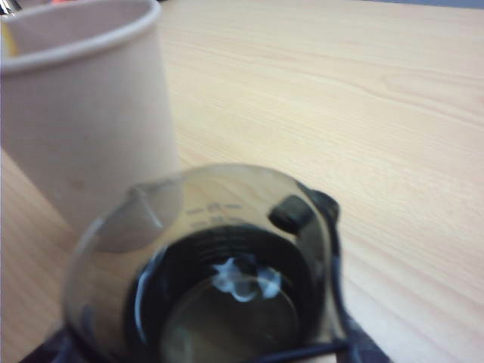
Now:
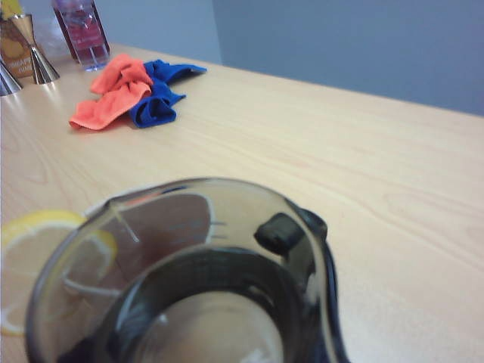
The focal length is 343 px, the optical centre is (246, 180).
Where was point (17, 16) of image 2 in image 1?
out of view
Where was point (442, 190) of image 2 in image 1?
[445, 68]
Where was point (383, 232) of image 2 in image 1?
[380, 107]
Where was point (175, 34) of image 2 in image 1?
out of view
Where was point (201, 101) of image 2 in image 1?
[177, 16]
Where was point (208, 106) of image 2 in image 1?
[185, 19]
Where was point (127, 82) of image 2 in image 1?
out of view
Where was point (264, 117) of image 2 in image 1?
[246, 24]
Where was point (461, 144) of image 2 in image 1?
[465, 31]
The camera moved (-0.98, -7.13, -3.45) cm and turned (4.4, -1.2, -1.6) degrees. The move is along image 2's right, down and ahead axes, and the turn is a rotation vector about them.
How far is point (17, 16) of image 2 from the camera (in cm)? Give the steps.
In image 1: out of view, so can't triangulate
Estimated depth ≈ 66.9 cm
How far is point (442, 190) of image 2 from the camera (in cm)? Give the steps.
In image 1: (445, 68)
Lens distortion: small
Corrected for the turn = (445, 68) rotated by (-4.4, 1.2, 1.6) degrees = (453, 101)
Disparity in y = 101 − 190 = -89 px
Pixels from centre = 101 − 180 = -79 px
Depth = (focal length × move down − pixels from centre × move ahead) / disparity = (343 × (-7.13) − (-79) × (-3.45)) / (-89) = (-2445.59 − 272.55) / (-89) = -2718.14 / (-89) = 30.5 cm
